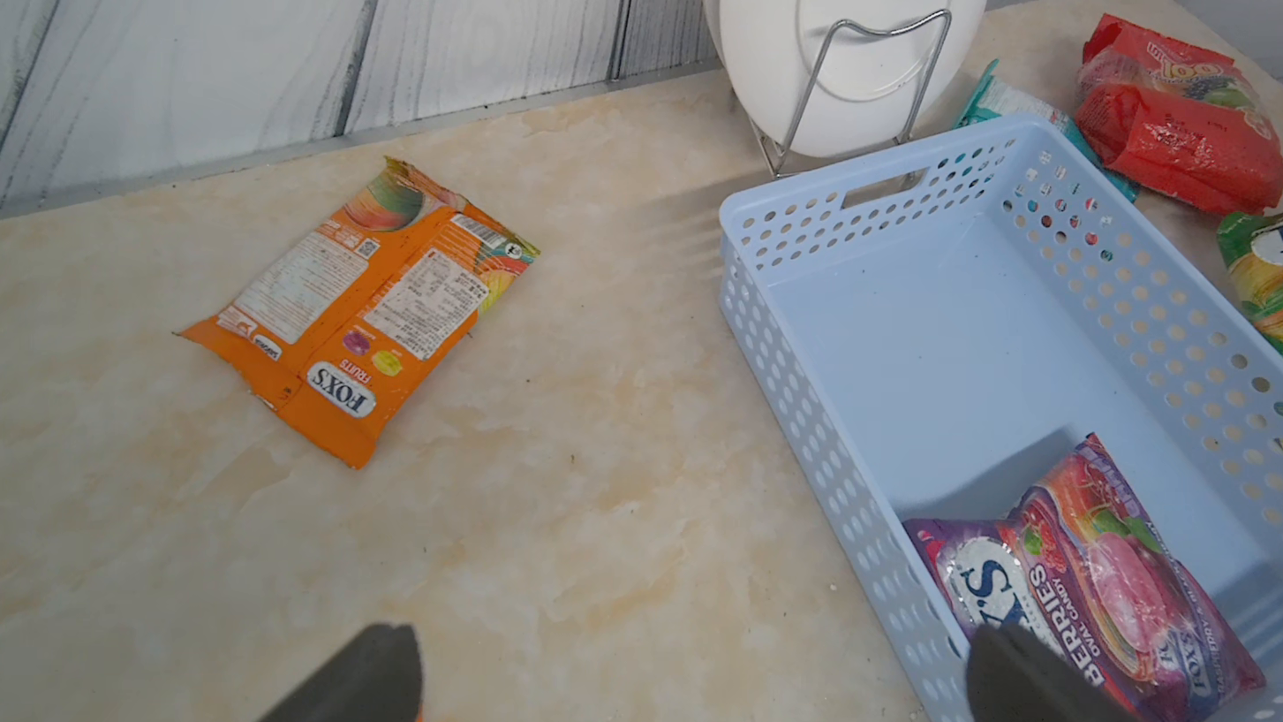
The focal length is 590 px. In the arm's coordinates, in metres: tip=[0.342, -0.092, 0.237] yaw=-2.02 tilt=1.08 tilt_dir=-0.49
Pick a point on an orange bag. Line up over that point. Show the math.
Orange bag: at (340, 329)
Where the gripper would land: (634, 708)
Gap right in the picture ≈ -0.177 m
Gap up in the picture ≈ 0.170 m
Picture right, in the arm's axes = (cos(yaw), sin(yaw)) = (cos(-2.02), sin(-2.02)) = (-0.434, -0.901)
Picture up, in the arm's axes = (-sin(yaw), cos(yaw)) = (0.901, -0.434)
Move = gap right · picture right + gap up · picture up = -0.177 · (-0.434, -0.901) + 0.170 · (0.901, -0.434) = (0.230, 0.086) m
Goal = tip + move = (0.342, -0.092) + (0.230, 0.086) = (0.572, -0.006) m
Length of the move = √(0.230² + 0.086²) = 0.246 m
Lined up to begin with (within 0.02 m)? 0.246 ≥ 0.02, so no
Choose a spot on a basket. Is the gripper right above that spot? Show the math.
Basket: at (969, 314)
Where the gripper would land: (634, 708)
Gap right in the picture ≈ 0.220 m
Gap up in the picture ≈ 0.213 m
Picture right, in the arm's axes = (cos(yaw), sin(yaw)) = (cos(-2.02), sin(-2.02)) = (-0.434, -0.901)
Picture up, in the arm's axes = (-sin(yaw), cos(yaw)) = (0.901, -0.434)
Move = gap right · picture right + gap up · picture up = 0.220 · (-0.434, -0.901) + 0.213 · (0.901, -0.434) = (0.096, -0.291) m
Goal = tip + move = (0.342, -0.092) + (0.096, -0.291) = (0.438, -0.383) m
Length of the move = √(0.096² + (-0.291)²) = 0.306 m
Lined up (within 0.02 m)? 0.306 ≥ 0.02, so no
